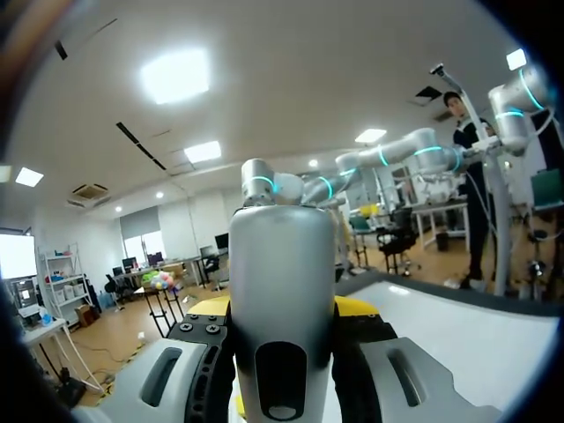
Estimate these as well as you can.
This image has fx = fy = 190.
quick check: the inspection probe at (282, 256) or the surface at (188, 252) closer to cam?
The inspection probe at (282, 256)

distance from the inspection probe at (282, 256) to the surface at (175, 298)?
About 2.86 metres

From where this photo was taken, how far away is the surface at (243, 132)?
About 2.73 metres

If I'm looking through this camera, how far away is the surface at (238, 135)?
About 2.77 metres

